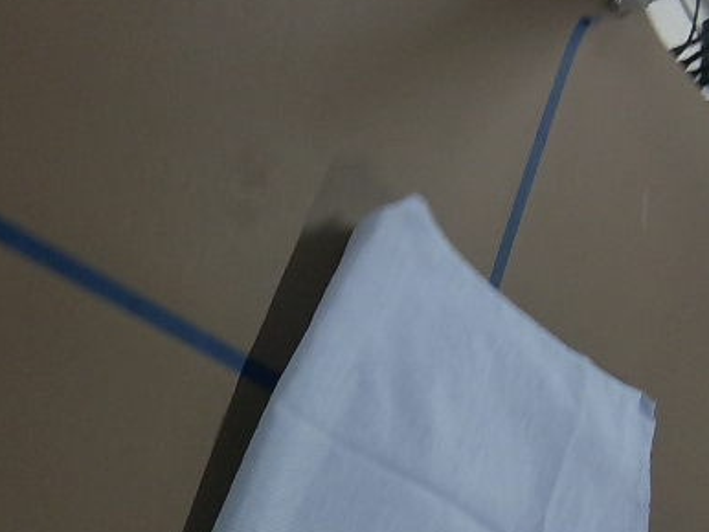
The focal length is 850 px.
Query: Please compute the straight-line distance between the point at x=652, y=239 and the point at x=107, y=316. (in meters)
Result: roughly 0.438 meters
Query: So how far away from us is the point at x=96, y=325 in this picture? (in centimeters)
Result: It's 35.7 centimeters away.
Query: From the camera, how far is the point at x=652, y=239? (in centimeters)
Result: About 64.6 centimeters.
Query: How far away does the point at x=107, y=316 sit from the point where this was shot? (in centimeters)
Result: Around 36.0 centimeters.
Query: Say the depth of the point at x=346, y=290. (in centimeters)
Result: I'd say 44.2 centimeters.
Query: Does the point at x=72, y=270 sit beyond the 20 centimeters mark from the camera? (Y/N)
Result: Y.
